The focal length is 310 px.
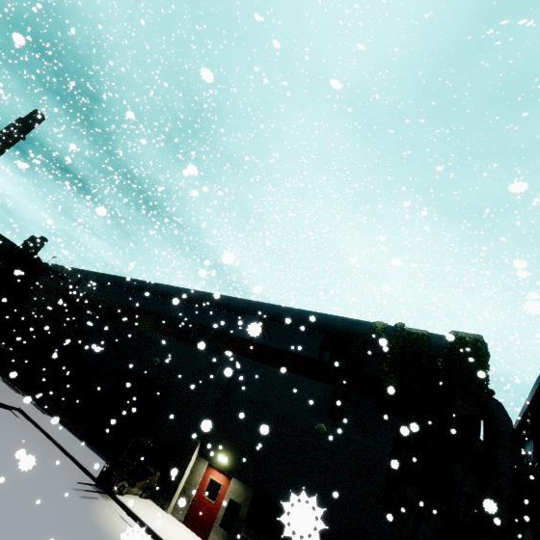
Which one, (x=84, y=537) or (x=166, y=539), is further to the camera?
(x=166, y=539)

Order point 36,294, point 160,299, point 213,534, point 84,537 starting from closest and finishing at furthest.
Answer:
point 84,537 < point 213,534 < point 160,299 < point 36,294

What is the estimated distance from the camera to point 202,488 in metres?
14.2

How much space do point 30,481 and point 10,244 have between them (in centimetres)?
1490

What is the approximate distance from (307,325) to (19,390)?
78.0 feet

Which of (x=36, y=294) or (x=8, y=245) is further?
(x=36, y=294)

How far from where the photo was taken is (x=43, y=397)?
2229 centimetres

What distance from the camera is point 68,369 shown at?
908 inches

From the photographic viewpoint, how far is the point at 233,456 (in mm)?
14384

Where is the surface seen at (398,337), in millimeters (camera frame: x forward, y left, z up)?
(14143, -5838, -3117)

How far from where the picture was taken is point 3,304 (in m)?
21.3

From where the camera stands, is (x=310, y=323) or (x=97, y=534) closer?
(x=97, y=534)

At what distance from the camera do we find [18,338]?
15243mm

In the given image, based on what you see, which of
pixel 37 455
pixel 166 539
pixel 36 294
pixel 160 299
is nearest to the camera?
pixel 166 539

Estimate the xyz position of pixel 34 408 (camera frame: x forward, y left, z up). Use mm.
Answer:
(21256, 16113, -9499)

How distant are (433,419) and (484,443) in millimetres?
2176

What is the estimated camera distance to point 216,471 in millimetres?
14366

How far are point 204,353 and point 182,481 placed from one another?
20.7 ft

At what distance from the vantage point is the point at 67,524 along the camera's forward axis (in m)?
9.83

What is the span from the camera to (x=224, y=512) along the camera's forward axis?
13.2 metres

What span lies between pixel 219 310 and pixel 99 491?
10458 millimetres

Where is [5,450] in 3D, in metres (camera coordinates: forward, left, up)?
(12.77, 10.83, -7.42)

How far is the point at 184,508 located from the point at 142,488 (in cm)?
211
